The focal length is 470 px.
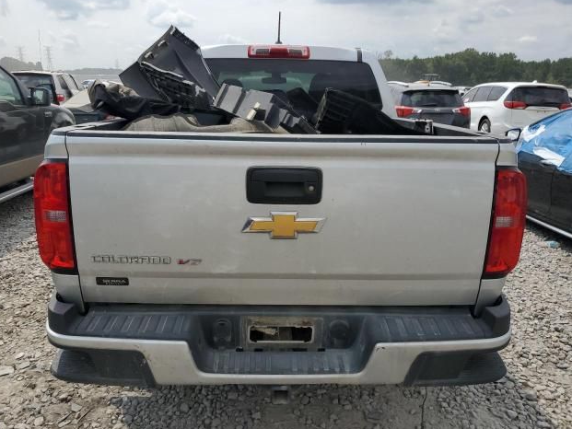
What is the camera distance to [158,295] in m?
2.14

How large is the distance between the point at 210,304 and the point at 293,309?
38cm

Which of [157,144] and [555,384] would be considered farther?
[555,384]

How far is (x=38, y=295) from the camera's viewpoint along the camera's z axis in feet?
13.1

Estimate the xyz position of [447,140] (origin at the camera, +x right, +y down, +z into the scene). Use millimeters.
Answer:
(692, -319, 2031)

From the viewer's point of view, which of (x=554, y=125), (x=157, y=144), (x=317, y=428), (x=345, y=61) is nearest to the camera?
(x=157, y=144)

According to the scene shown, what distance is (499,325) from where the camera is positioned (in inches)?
82.7

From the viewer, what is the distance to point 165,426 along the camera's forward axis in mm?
2574

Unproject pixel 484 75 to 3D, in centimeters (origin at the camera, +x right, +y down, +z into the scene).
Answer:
(2850, -1995, 6802)

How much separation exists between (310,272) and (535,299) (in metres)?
3.00

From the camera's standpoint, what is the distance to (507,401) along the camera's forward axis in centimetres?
283

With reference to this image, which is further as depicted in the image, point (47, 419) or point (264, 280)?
point (47, 419)

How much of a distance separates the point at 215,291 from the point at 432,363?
39.9 inches

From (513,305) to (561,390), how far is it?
3.84ft

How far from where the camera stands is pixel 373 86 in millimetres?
3974

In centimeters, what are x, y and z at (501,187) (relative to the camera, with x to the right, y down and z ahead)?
(92, -12, 203)

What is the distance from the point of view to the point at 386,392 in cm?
290

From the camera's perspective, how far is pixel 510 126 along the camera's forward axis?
41.4 ft

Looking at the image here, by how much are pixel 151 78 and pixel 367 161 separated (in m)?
2.04

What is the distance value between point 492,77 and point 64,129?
240 ft

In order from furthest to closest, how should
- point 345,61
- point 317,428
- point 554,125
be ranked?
1. point 554,125
2. point 345,61
3. point 317,428

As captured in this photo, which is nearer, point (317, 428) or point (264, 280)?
point (264, 280)

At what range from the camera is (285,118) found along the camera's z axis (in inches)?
106
